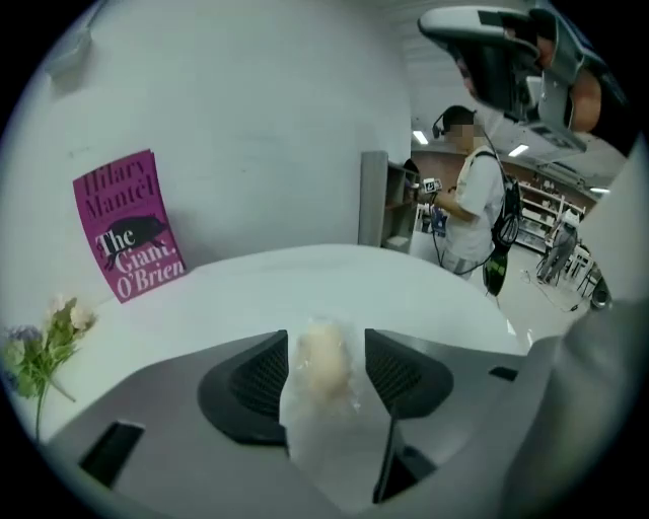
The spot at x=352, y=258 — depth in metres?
Approx. 0.286 m.
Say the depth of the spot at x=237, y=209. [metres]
Approx. 0.343 m.
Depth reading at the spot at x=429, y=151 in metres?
Approx. 3.781 m.
